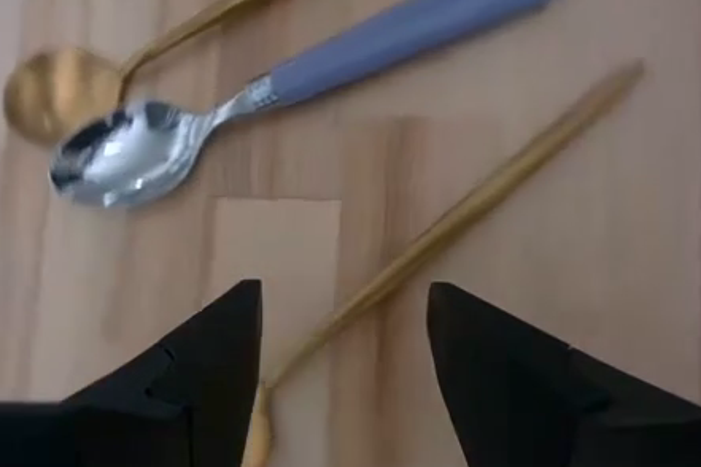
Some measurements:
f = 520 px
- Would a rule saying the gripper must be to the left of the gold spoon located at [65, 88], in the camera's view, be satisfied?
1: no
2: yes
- 1
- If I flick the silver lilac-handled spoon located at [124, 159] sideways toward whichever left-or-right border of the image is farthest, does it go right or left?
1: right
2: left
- 1
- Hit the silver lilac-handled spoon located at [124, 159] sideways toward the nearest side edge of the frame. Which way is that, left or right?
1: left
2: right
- 1
